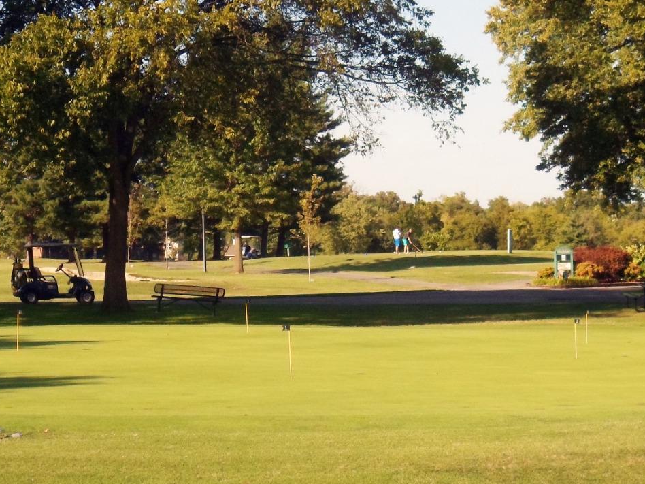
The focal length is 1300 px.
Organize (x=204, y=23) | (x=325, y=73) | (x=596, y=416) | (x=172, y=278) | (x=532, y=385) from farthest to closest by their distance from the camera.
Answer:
(x=172, y=278) > (x=325, y=73) > (x=204, y=23) > (x=532, y=385) > (x=596, y=416)

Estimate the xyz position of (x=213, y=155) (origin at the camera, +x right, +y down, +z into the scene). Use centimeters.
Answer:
(-556, -445, 6724)

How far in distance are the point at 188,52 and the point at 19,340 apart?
1078 centimetres

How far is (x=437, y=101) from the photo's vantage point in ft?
136

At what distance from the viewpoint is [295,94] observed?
41.8m

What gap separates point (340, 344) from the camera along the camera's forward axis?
29.6m

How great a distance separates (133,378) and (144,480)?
938 centimetres

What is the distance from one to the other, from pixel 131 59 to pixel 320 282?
113 ft

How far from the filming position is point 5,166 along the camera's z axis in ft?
162

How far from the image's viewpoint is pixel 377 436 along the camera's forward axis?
1397 cm

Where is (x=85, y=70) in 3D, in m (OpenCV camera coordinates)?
(-6.00, -4.35, 33.30)

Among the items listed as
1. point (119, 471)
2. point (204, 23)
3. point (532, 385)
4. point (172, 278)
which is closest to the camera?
point (119, 471)

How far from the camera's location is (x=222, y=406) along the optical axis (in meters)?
16.9

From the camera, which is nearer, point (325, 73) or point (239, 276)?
point (325, 73)

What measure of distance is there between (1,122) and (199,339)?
7537 mm

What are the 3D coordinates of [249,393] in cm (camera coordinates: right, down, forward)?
(-103, 215, 1855)

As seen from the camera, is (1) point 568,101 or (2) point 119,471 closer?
(2) point 119,471

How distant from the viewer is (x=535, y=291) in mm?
56589

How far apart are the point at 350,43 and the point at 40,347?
54.6ft

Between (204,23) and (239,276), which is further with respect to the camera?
(239,276)

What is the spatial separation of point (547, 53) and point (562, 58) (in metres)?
2.32

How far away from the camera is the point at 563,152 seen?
44857 mm
